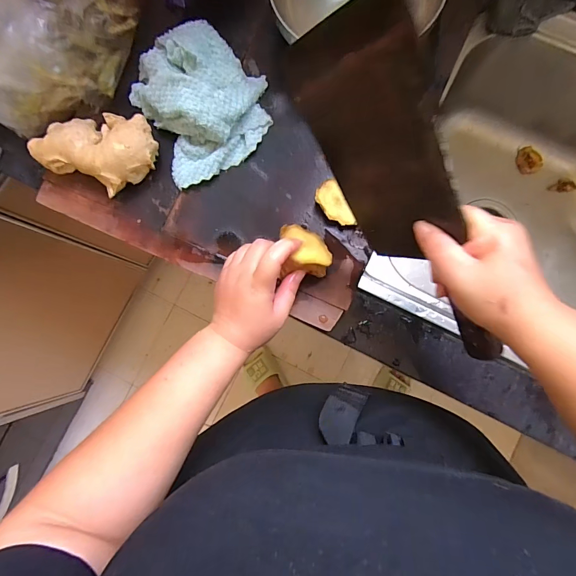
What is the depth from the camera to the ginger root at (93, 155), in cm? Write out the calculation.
Edge pixels: (29, 154), (152, 131)
Real size across the view: about 13.8 cm
Size in pixels = sqrt((152 - 29)^2 + (154 - 131)^2) = 125 px
Focal length: about 360 px
Depth = focal length * real size / size in pixels = 360 * 13.8 / 125 = 39.7 cm
